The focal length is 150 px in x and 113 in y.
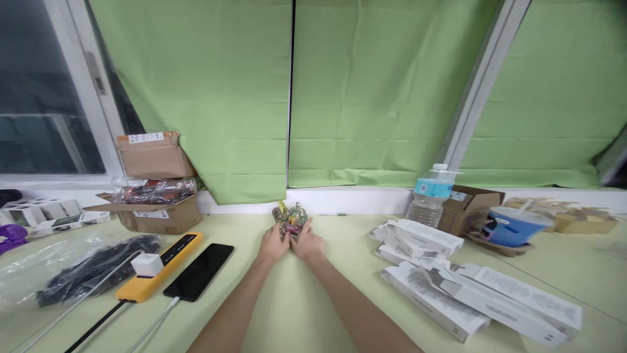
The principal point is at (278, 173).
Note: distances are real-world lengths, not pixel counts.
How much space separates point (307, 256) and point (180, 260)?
1.075ft

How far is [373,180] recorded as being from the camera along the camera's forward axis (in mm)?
750

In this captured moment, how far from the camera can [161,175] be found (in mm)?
561

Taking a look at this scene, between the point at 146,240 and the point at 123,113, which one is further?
the point at 123,113

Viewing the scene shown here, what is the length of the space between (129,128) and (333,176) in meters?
0.928

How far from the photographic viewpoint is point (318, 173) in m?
0.729

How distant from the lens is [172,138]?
53.8 cm

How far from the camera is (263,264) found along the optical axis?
0.353 metres

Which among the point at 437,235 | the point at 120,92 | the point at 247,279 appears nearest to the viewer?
the point at 247,279

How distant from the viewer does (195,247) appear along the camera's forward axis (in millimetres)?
444

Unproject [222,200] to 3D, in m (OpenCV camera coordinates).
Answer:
(-0.231, 0.147, 0.627)

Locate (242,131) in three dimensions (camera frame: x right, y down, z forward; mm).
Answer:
(-139, -214, 591)

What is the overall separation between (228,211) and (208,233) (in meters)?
0.172

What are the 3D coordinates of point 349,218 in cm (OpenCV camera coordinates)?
(29.9, 25.0, 64.8)

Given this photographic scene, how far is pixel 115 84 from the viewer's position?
563mm

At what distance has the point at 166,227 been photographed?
526mm

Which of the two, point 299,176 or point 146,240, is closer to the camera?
point 146,240

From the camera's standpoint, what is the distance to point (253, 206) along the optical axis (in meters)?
0.733

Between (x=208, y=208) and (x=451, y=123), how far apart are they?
114.2 cm

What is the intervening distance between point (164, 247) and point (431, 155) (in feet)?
3.790

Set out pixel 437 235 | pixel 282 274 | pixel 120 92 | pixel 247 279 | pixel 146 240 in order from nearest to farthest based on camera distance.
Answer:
pixel 247 279, pixel 282 274, pixel 437 235, pixel 146 240, pixel 120 92

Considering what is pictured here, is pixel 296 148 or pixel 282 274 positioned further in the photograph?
pixel 296 148

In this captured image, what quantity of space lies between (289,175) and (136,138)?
24.06 inches
